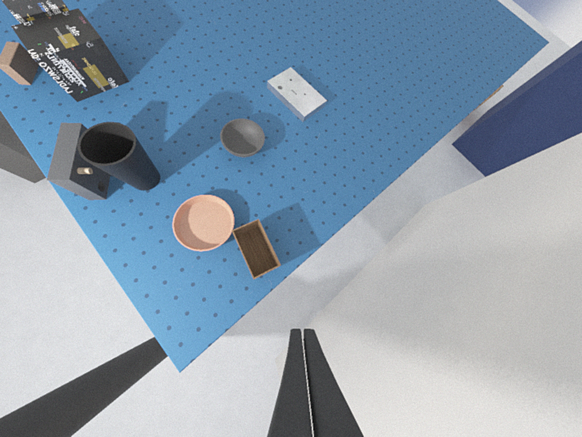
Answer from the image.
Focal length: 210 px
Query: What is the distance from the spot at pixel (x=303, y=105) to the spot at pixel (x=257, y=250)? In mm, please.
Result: 334
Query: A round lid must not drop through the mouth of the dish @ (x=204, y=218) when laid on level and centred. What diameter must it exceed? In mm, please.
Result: 97
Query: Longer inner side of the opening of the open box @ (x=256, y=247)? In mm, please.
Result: 81
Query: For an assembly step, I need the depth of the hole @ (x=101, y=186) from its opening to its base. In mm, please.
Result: 9
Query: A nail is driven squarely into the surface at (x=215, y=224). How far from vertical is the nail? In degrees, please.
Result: 0
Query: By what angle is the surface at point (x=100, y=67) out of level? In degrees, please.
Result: 90
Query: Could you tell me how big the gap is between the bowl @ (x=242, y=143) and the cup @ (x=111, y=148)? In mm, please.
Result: 123
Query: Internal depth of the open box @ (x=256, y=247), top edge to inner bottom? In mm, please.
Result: 43
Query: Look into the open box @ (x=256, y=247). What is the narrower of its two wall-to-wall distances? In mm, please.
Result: 44
